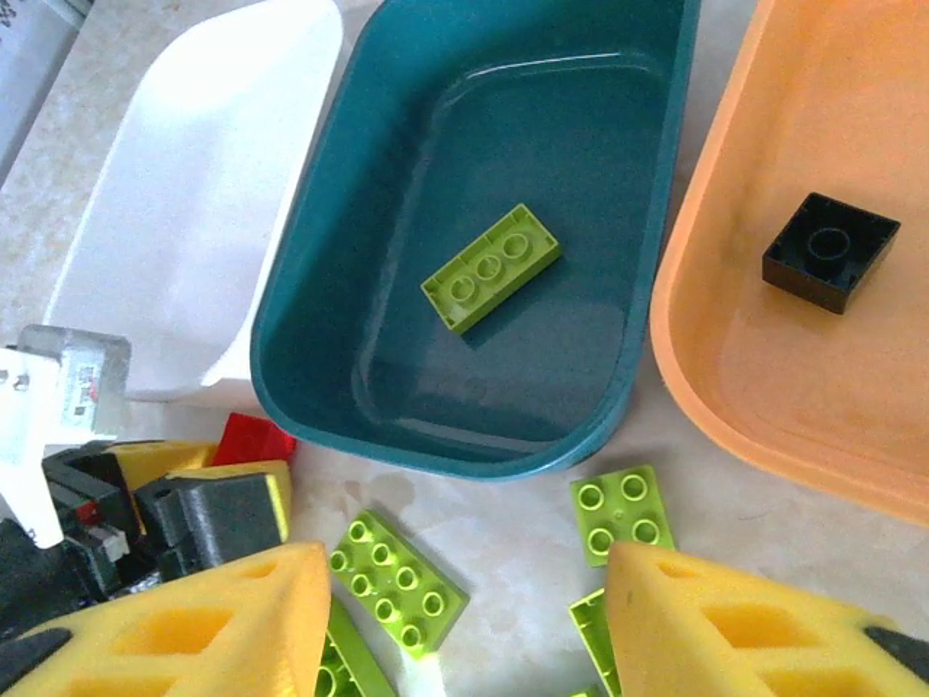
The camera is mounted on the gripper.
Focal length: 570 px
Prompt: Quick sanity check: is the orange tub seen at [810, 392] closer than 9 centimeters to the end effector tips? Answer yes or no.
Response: No.

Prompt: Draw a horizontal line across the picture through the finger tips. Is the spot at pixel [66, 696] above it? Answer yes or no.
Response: No.

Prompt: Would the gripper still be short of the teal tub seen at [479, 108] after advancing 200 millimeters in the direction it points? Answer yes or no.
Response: Yes.

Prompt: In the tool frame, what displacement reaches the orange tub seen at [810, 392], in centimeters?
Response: Right: 12.9 centimeters, down: 3.2 centimeters, forward: 11.4 centimeters.

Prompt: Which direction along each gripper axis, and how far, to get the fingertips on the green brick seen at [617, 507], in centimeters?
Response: Right: 5.6 centimeters, down: 7.0 centimeters, forward: 9.6 centimeters.

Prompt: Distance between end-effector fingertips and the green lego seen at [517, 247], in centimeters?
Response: About 20.2 centimeters.

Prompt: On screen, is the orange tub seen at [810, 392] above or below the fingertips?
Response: Above.

